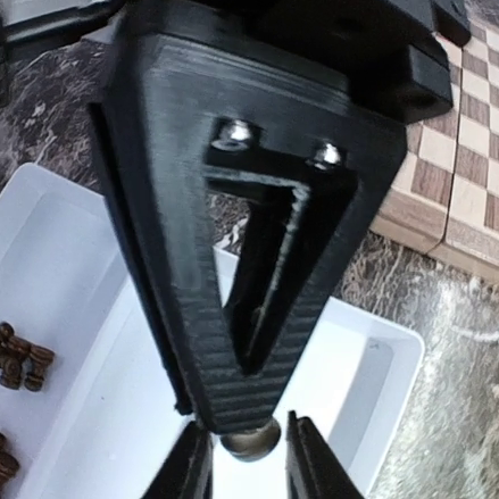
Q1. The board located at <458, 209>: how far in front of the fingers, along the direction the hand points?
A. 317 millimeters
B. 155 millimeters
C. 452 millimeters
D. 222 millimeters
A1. B. 155 millimeters

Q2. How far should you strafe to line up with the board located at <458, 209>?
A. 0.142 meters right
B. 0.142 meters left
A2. A. 0.142 meters right

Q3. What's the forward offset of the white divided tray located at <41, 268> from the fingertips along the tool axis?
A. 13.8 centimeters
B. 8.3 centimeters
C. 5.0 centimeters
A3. A. 13.8 centimeters

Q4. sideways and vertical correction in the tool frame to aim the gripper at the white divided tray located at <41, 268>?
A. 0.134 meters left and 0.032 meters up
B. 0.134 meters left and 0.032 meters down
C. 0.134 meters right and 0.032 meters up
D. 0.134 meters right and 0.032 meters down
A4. B. 0.134 meters left and 0.032 meters down

